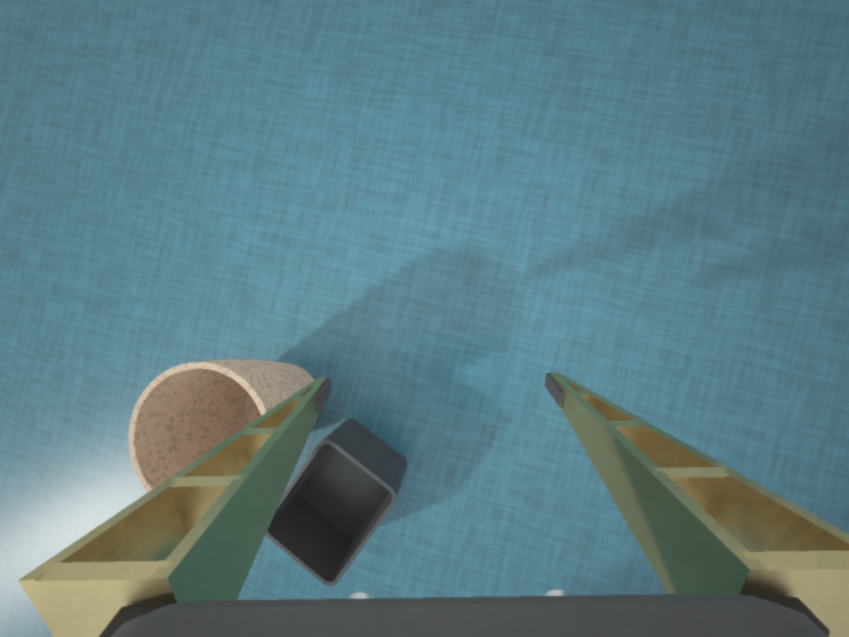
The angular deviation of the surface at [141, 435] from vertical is 3 deg.
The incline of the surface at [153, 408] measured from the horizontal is 88 deg.
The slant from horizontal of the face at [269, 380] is 85 deg.
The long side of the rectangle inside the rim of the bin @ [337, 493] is 6.6 centimeters.
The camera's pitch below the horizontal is 84 deg.
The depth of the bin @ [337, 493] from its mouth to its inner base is 4.0 centimeters.
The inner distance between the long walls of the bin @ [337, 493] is 5.2 centimeters.
